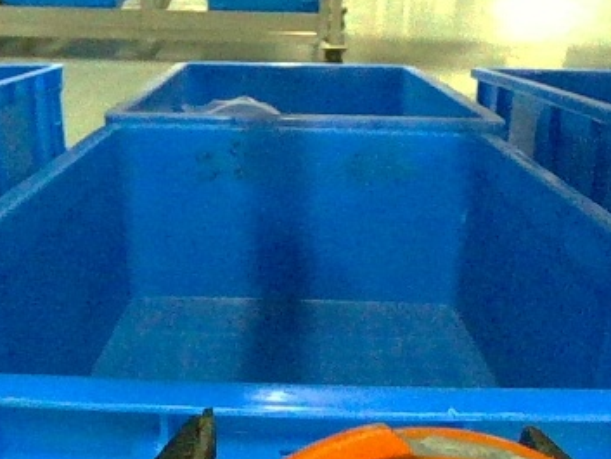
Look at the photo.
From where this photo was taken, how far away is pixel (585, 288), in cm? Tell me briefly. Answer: Its depth is about 36.9 cm.
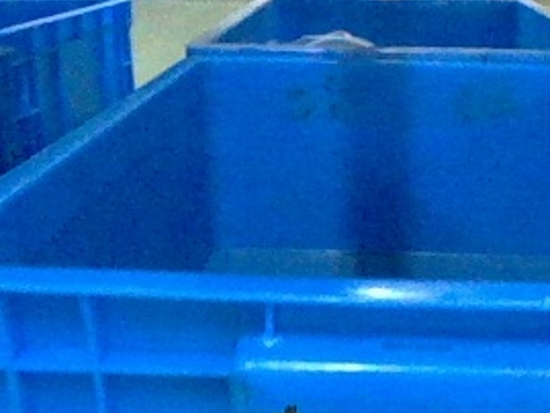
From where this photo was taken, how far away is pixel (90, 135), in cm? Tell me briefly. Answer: Its depth is about 40.1 cm.
